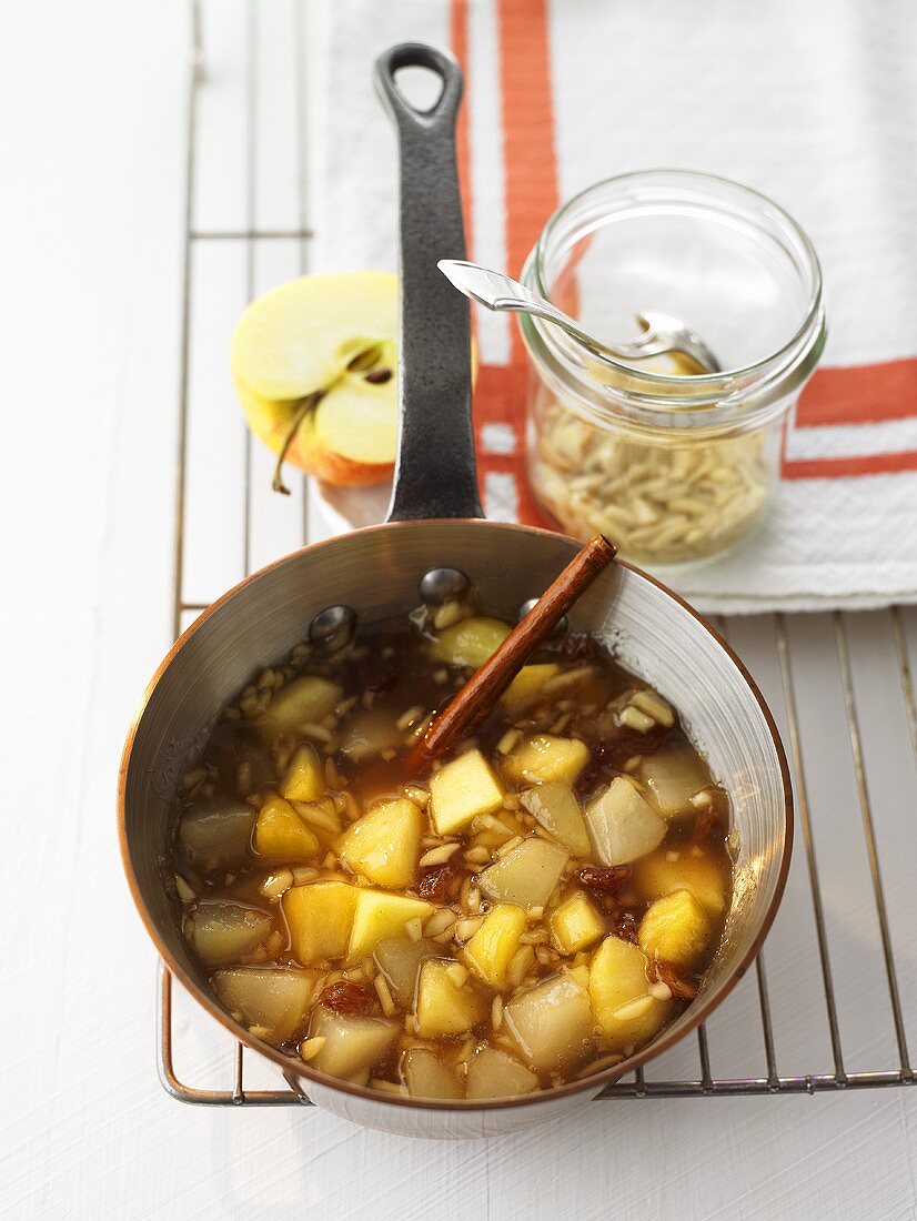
Query: Determine the physical width of the copper saucepan.
Result: 0.140 m
Query: Would the glass jar go between two walls 0.05 m apart? Yes or no?
Result: no
Query: Does the width of the halved apple exceed 0.1 m? Yes or no?
Result: no
Query: What's the pear chunk seen at (x=624, y=996)'s width?
Result: 0.019 m
Query: Give me the longest visible dimension of the pear chunk seen at (x=624, y=996).
Result: 0.027 m
